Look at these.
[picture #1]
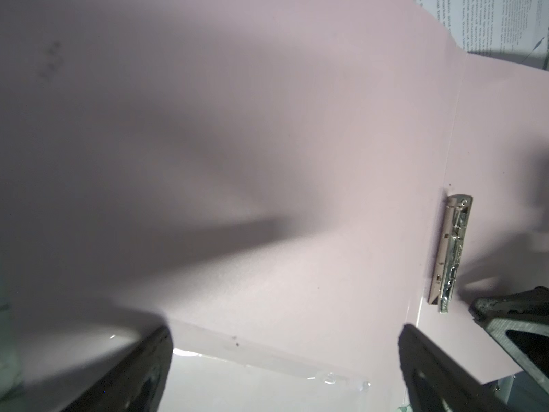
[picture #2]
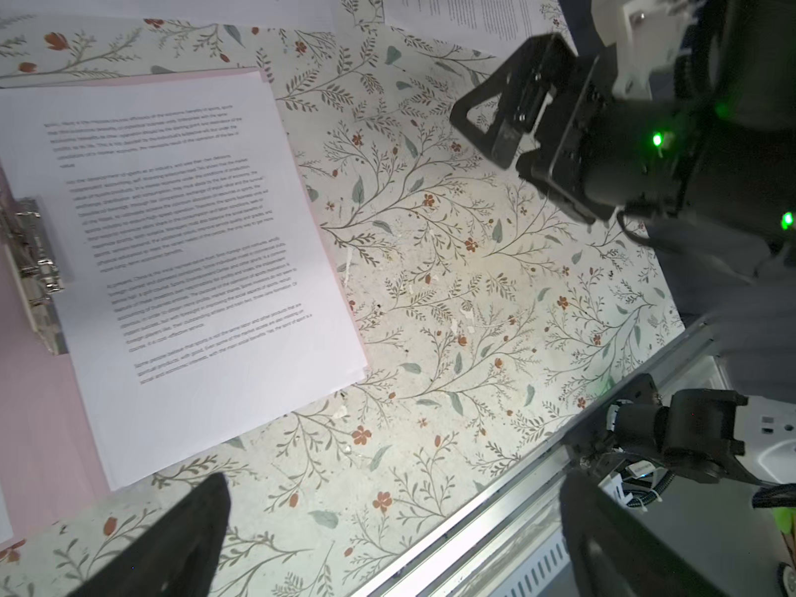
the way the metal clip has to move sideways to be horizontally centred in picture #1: left.
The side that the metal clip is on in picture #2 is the left.
